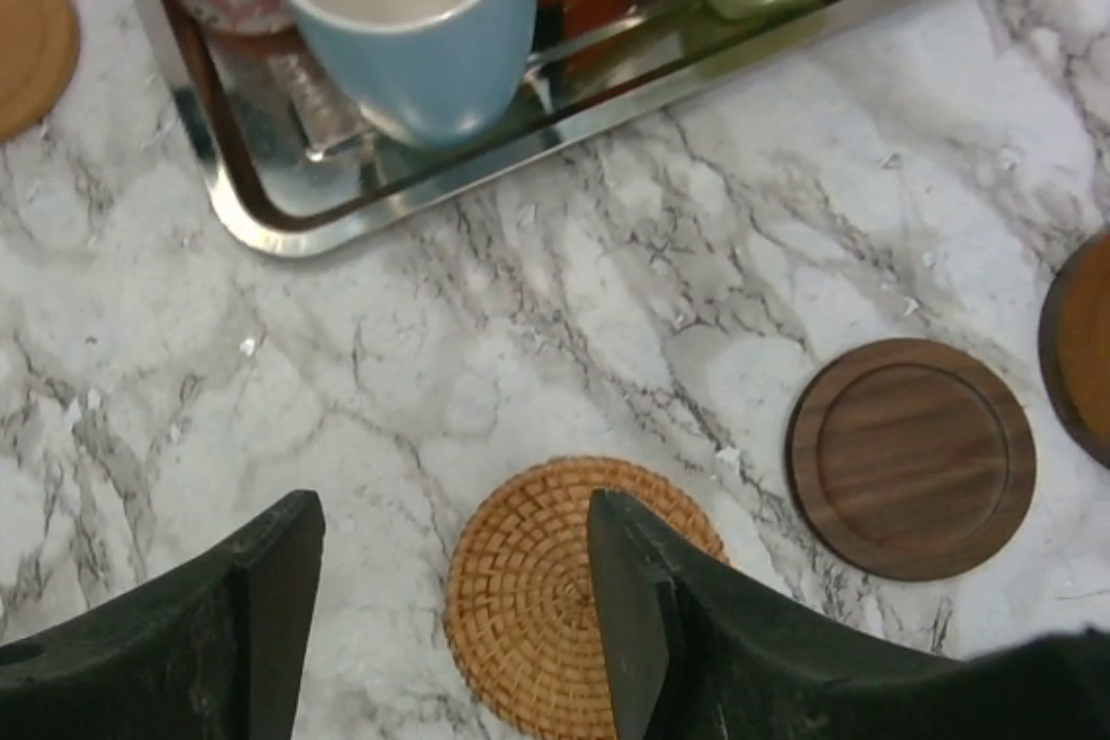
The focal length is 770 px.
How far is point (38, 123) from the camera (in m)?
0.326
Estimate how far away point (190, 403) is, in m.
0.308
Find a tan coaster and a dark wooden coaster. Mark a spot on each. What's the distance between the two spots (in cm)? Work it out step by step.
Tan coaster: pixel (521, 619), depth ≈ 28.5 cm
Dark wooden coaster: pixel (911, 453), depth ≈ 28.2 cm
Difference in the image plane ≈ 15.7 cm
Depth difference = 28.5 - 28.2 = 0.3 cm
Straight-line distance = sqrt(difference in the image plane^2 + depth difference^2) = sqrt(15.7^2 + 0.3^2) = 15.7 cm
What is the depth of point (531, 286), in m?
0.304
